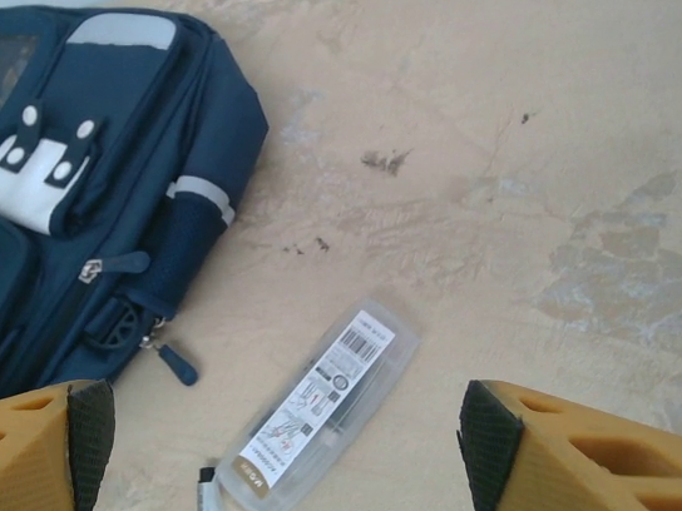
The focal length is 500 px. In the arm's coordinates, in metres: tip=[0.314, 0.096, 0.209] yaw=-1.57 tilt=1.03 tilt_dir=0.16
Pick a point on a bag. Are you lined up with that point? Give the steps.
Bag: pixel (72, 217)
Where the gripper would land, going straight down: (382, 478)
Error right in the picture ≈ -0.181 m
Error up in the picture ≈ 0.150 m
Picture right, in the arm's axes = (cos(yaw), sin(yaw)) = (cos(-1.57), sin(-1.57)) = (0.001, -1.000)
Picture up, in the arm's axes = (-sin(yaw), cos(yaw)) = (1.000, 0.001)
Move = error right × picture right + error up × picture up = -0.181 × (0.001, -1.000) + 0.150 × (1.000, 0.001) = (0.150, 0.181) m
New position = tip + move = (0.314, 0.096) + (0.150, 0.181) = (0.464, 0.277) m
Length of the move = √(0.150² + 0.181²) = 0.235 m
Lined up (within 0.02 m)? 0.235 ≥ 0.02, so no
